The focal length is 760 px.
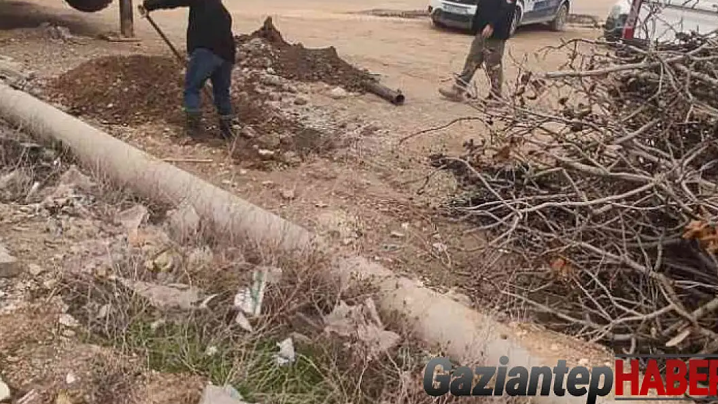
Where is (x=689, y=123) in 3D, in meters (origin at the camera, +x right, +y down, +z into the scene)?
(1.73, -0.41, 3.96)

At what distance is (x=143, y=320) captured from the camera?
3234 millimetres

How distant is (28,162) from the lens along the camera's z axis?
16.4 ft

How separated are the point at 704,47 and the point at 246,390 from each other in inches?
117

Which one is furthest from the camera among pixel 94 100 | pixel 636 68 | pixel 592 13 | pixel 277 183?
pixel 592 13

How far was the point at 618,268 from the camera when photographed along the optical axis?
12.7ft

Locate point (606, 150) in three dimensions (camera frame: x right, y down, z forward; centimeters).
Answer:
(138, -29, 423)

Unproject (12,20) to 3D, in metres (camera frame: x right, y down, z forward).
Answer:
(-4.78, -2.51, 10.40)

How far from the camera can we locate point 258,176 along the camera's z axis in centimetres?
572

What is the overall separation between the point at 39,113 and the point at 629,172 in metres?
4.25

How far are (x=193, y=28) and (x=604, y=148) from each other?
3.44 m

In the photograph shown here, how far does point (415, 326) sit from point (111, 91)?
4.84 metres

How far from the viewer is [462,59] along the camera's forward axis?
11.4 m

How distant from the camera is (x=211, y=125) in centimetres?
669

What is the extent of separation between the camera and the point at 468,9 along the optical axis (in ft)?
44.0

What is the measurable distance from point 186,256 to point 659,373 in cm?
233

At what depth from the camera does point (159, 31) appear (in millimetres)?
6806

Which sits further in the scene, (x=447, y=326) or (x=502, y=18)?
(x=502, y=18)

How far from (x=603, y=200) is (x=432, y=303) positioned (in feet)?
3.35

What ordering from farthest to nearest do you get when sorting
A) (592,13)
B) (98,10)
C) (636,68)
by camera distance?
(592,13)
(98,10)
(636,68)

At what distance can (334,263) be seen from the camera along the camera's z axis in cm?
372

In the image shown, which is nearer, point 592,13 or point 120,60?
point 120,60

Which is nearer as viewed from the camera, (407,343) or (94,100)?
(407,343)
